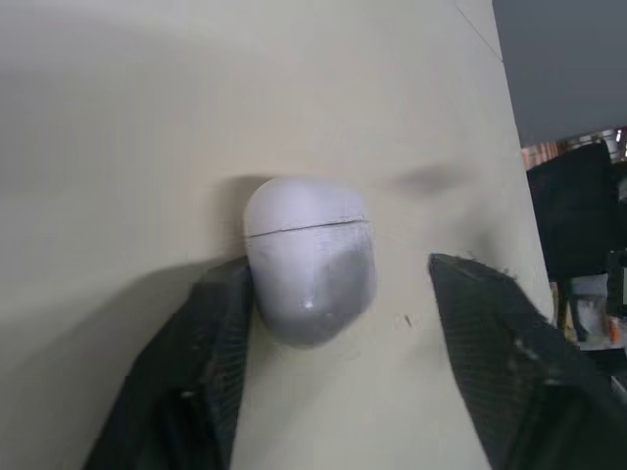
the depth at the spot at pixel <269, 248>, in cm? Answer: 9.1 centimeters
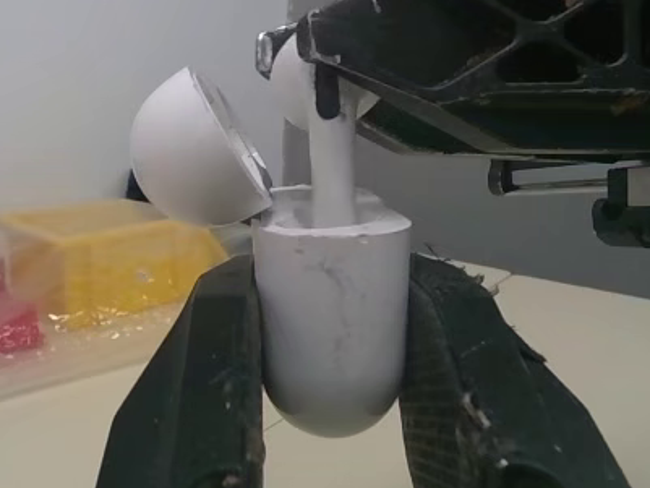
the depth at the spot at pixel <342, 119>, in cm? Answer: 7.7 centimeters
